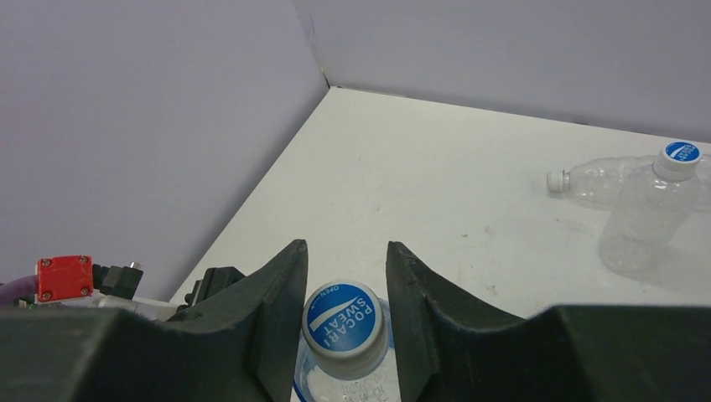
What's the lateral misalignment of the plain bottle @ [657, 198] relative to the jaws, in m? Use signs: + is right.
0.317
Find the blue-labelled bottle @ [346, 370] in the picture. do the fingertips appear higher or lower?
higher
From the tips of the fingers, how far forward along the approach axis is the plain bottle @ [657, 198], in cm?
15.7
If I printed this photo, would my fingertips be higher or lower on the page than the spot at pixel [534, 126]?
lower
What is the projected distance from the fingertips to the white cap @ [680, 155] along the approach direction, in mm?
164
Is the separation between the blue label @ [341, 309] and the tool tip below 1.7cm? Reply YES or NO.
NO
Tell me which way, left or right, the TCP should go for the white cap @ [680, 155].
right
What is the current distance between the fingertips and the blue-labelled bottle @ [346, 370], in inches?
1.9
